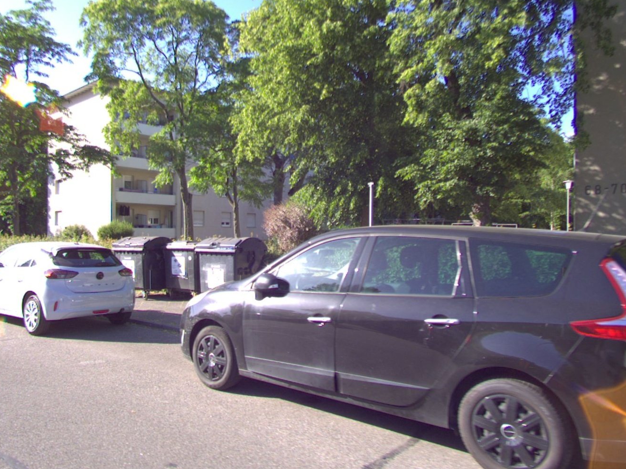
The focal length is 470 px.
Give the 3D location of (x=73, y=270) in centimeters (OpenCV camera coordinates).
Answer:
(-375, 55, 705)

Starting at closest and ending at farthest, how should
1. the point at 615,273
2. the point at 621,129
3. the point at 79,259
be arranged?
the point at 615,273
the point at 79,259
the point at 621,129

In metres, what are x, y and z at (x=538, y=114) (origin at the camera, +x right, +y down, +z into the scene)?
(5.34, -2.82, 11.96)

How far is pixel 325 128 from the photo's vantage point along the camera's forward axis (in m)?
13.3

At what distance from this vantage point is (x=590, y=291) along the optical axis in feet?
9.98

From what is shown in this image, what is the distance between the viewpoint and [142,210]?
127 feet

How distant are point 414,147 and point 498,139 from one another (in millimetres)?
3912

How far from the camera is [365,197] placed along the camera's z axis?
14.4m

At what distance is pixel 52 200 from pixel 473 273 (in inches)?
1783

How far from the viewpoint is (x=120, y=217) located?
37079 millimetres

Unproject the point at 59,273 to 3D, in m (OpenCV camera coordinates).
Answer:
(-3.95, 0.59, 6.98)

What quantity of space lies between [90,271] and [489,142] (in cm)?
924

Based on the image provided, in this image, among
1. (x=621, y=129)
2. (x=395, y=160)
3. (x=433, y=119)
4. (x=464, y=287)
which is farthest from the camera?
(x=621, y=129)

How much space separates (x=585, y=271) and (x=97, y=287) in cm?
667

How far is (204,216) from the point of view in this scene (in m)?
41.9

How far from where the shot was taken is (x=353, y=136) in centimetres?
1459

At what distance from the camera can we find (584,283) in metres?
3.10

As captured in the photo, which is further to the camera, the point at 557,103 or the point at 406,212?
the point at 406,212

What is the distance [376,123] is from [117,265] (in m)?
9.75

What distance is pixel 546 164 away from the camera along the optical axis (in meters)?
11.8

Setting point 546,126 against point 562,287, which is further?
point 546,126

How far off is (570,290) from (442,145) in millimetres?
9673

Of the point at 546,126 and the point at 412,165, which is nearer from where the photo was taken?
the point at 546,126
